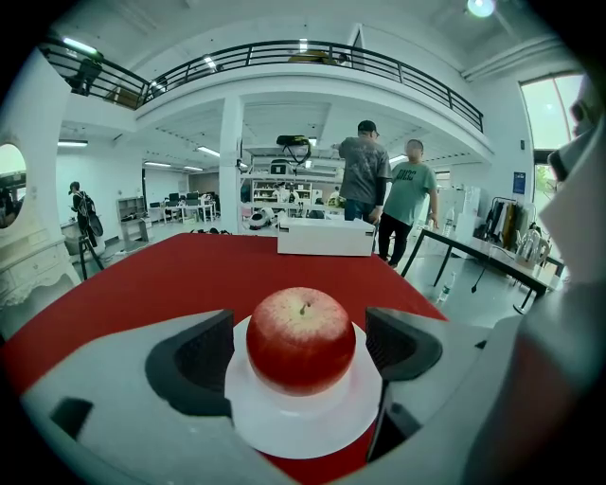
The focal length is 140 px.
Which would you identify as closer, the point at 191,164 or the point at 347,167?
the point at 347,167

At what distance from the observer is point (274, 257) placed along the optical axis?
13.26 inches

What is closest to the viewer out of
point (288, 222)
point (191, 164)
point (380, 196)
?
point (288, 222)

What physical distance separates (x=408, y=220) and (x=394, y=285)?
1617 mm

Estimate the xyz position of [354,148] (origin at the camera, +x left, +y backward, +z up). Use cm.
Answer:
(-48.1, -115.7, 86.3)

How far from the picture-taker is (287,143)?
1.689 meters

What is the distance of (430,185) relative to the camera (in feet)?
3.740

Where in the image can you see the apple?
(300, 339)

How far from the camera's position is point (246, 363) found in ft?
0.333

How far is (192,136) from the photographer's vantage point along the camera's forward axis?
2.850 metres

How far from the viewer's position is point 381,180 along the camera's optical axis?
3.809 ft

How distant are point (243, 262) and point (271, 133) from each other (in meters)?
4.320

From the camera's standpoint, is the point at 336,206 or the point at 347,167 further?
the point at 336,206

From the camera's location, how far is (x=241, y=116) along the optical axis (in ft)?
5.425

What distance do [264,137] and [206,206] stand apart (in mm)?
3377

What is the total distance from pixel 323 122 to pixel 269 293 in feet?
12.100

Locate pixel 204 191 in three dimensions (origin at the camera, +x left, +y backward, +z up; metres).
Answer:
(4.030, -4.976, 1.983)

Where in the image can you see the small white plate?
[303,426]

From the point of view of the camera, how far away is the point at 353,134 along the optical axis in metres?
2.937
